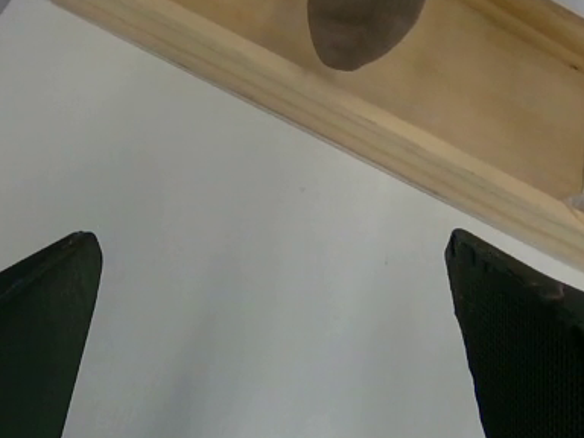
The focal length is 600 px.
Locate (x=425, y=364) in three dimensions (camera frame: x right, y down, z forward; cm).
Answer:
(9.7, 10.6, 45.1)

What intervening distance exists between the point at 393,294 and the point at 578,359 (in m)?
0.380

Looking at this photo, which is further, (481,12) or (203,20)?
(481,12)

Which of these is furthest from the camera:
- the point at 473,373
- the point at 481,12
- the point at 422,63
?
the point at 481,12

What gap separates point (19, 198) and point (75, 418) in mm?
148

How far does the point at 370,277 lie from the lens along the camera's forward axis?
46.1 centimetres

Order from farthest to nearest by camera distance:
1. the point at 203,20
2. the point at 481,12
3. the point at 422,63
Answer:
the point at 481,12 > the point at 422,63 > the point at 203,20

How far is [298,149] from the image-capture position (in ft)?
1.575

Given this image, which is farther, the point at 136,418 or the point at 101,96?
the point at 101,96

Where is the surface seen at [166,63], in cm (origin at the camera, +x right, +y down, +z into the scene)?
(-10.1, -12.6, 46.6)

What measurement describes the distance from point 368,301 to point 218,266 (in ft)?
0.383

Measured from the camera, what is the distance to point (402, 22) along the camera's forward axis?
36.1cm

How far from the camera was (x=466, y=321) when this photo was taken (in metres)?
0.138

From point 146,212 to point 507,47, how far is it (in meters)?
0.406

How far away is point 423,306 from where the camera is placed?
468 mm

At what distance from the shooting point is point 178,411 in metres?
0.383

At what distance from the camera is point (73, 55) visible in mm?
442

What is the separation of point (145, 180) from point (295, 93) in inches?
5.17

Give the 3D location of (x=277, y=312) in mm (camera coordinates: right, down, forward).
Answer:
(-11, 65, 427)

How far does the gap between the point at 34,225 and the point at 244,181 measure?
15.3cm

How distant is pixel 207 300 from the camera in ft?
1.353

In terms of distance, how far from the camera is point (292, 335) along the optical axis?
0.425m
